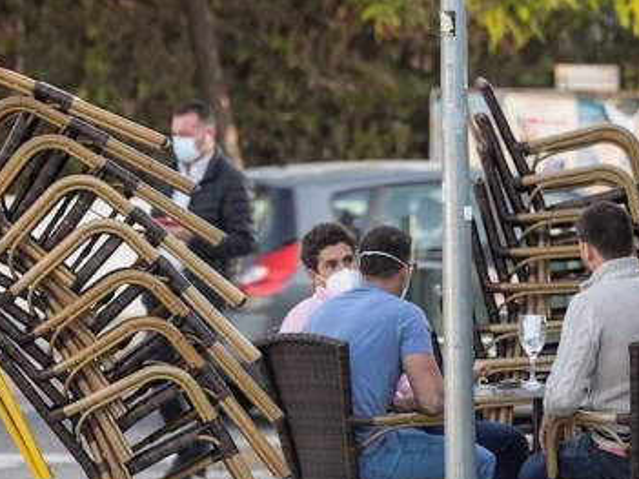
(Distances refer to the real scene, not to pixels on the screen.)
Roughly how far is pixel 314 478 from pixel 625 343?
1182 millimetres

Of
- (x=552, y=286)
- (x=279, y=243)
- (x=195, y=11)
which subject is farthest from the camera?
(x=195, y=11)

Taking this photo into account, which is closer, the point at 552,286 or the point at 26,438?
the point at 26,438

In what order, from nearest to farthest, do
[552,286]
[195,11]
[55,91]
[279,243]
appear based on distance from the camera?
[55,91] → [552,286] → [279,243] → [195,11]

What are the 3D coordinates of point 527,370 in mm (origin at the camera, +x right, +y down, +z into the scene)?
(802, 506, 20221)

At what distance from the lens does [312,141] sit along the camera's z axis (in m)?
51.6

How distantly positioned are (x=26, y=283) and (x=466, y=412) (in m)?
1.76

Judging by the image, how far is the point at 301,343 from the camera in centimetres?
1781

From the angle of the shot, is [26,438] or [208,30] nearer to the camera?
[26,438]

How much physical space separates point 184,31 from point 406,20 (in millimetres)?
3588

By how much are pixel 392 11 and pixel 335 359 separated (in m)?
29.5

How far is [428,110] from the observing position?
166 ft

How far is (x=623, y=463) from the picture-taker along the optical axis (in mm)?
18292

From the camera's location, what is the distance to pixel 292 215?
33072 mm

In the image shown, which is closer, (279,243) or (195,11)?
(279,243)

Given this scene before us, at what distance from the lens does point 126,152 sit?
55.4 feet

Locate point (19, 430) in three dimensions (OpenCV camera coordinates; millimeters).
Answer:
(-957, 609, 16699)

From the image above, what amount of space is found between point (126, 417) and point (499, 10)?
27.9 meters

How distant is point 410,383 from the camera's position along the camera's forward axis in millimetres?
18243

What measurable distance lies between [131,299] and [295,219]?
1606 centimetres

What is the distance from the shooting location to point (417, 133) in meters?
51.7

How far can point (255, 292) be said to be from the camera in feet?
106

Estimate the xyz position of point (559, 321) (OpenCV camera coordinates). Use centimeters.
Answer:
(94, 32, 2058)
